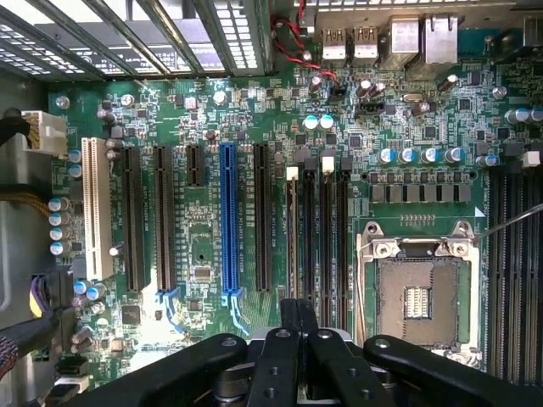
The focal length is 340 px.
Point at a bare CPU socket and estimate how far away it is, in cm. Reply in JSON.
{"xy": [420, 296], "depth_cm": 20.6}
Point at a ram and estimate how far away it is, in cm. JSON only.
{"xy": [293, 229], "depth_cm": 20.7}
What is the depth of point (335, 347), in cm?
10.2
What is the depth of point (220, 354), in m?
0.096
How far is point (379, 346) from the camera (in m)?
0.104
